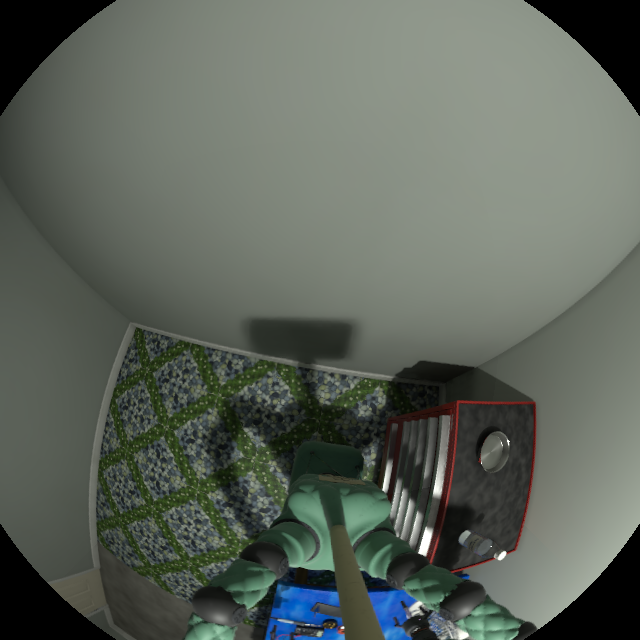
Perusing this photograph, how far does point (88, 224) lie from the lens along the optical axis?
0.565 m

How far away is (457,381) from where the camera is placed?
1371 millimetres

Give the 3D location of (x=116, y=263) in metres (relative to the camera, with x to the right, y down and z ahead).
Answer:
(-1.052, -0.292, 0.824)

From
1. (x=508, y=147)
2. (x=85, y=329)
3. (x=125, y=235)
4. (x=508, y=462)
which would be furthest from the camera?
(x=85, y=329)

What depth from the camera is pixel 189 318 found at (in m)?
1.281

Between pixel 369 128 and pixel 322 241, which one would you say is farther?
pixel 322 241

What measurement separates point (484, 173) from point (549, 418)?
92.8 cm

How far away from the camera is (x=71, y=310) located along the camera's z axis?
1.010 meters

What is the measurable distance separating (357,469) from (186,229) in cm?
141.1

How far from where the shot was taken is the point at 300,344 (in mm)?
1297

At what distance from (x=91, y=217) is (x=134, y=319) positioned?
141.7 cm

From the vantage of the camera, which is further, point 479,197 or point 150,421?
point 150,421

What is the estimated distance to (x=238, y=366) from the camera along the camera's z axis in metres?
1.681

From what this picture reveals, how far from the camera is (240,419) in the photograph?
149.3 cm

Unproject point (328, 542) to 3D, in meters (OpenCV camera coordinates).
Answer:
(0.025, 0.656, 0.446)

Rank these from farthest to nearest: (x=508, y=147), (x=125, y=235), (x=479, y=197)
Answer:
(x=125, y=235) > (x=479, y=197) > (x=508, y=147)

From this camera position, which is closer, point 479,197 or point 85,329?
point 479,197

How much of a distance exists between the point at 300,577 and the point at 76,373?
212.6cm

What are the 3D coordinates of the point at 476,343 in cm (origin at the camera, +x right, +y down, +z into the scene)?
(75.1, 11.3, 91.5)

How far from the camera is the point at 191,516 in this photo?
1086 millimetres

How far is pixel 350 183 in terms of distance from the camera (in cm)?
41.4

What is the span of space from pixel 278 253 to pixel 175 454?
1738 mm

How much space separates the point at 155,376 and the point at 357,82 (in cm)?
222.3
